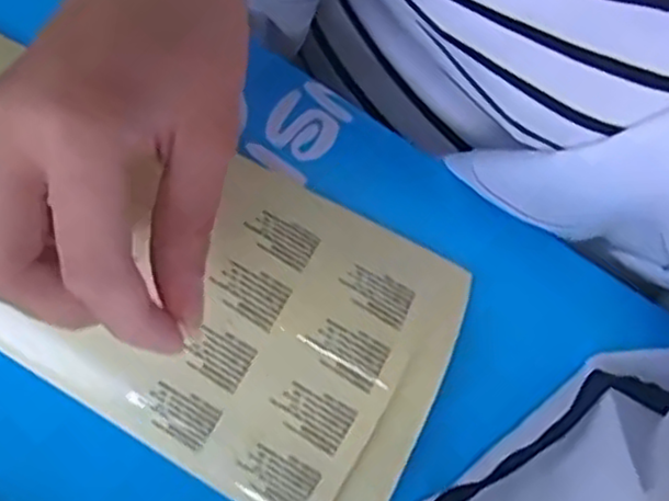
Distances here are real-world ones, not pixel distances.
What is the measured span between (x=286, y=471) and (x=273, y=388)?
0.088 ft

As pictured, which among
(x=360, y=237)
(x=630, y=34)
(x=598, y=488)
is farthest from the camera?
(x=360, y=237)

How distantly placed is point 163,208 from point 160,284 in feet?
0.07

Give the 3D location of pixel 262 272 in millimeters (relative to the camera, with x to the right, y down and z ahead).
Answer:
(-25, 7, 257)

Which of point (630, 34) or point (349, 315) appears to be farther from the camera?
point (349, 315)

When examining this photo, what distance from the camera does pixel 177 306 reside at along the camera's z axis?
8.64 inches

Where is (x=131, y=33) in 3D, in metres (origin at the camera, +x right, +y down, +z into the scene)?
(-0.053, -0.057, 0.186)

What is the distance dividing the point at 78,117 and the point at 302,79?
0.469ft

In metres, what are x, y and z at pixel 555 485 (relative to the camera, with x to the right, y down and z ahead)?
(0.066, 0.070, 0.254)

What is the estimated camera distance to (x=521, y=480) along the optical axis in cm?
25.8

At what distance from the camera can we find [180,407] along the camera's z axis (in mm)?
255

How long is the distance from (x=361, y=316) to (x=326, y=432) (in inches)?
1.53

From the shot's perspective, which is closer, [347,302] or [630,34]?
[630,34]

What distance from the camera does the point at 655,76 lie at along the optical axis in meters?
0.19

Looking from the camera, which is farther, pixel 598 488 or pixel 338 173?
pixel 338 173

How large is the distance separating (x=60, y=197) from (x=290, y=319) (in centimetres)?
9.7

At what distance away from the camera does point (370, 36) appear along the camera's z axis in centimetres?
32.3

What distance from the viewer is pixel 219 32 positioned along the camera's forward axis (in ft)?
0.68

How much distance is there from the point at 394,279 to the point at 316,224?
1.31 inches

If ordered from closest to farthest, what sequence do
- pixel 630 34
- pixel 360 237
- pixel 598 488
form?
pixel 630 34 → pixel 598 488 → pixel 360 237

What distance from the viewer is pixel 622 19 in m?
0.19

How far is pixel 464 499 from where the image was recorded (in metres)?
0.26

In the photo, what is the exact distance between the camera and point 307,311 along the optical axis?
0.26 meters
